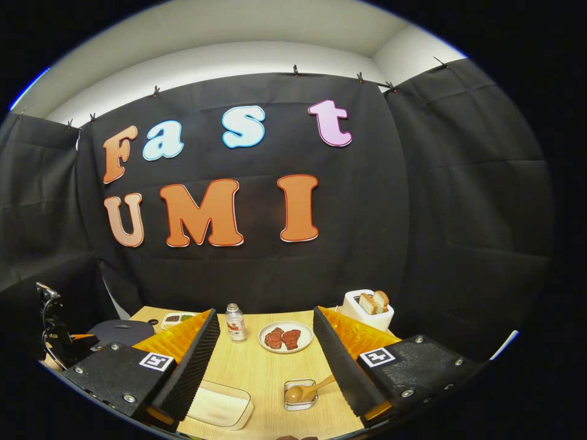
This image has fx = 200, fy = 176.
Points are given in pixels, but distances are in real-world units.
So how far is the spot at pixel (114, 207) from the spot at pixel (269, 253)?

about 87.3 cm

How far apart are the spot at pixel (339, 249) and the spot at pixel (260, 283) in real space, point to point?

about 39.8 cm

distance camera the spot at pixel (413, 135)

about 77.2 cm

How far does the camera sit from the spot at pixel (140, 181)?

about 70.5 cm

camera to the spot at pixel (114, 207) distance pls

about 70.5 cm

